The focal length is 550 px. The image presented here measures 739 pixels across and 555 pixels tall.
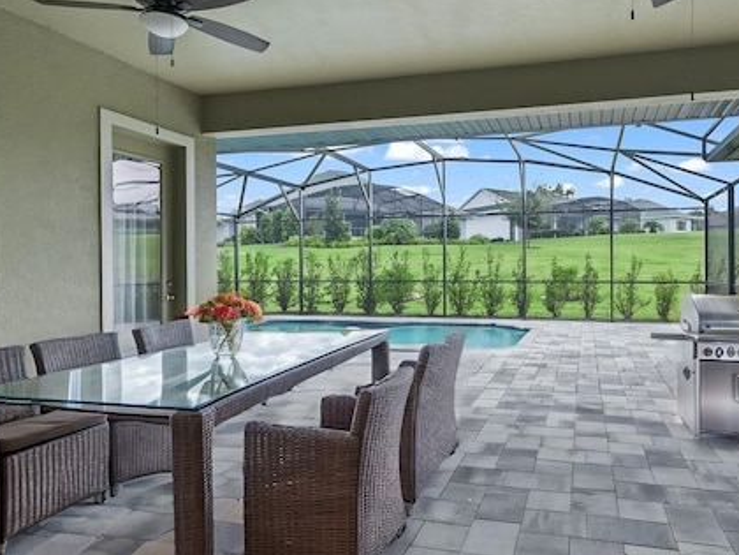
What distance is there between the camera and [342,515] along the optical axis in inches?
79.8

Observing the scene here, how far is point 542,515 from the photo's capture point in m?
2.65

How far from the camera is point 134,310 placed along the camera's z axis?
18.3 feet

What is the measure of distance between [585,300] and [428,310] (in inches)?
136

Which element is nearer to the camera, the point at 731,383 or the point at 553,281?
the point at 731,383

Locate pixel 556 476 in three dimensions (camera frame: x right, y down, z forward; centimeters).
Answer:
(110, 116, 313)

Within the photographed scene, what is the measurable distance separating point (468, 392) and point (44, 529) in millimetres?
3557

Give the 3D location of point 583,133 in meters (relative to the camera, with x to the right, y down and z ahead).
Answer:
(4.19, -2.81, 10.33)

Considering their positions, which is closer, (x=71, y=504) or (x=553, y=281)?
(x=71, y=504)

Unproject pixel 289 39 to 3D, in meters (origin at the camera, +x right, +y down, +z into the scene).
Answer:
(-0.62, -1.90, 4.50)

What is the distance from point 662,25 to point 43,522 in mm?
4990

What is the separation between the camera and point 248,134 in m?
6.19

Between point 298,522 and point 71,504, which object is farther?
point 71,504

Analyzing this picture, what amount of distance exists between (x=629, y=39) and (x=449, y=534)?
394 cm

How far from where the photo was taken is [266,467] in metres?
2.13

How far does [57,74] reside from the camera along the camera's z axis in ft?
14.9

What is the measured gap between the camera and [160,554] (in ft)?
8.11

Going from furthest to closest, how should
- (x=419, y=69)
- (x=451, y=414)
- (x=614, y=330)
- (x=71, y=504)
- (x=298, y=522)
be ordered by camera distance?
1. (x=614, y=330)
2. (x=419, y=69)
3. (x=451, y=414)
4. (x=71, y=504)
5. (x=298, y=522)

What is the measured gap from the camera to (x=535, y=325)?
35.0 ft

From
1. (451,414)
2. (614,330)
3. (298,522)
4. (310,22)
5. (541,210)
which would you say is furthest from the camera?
(541,210)

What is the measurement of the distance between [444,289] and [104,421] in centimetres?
990

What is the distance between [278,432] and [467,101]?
3.93 meters

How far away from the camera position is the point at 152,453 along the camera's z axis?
129 inches
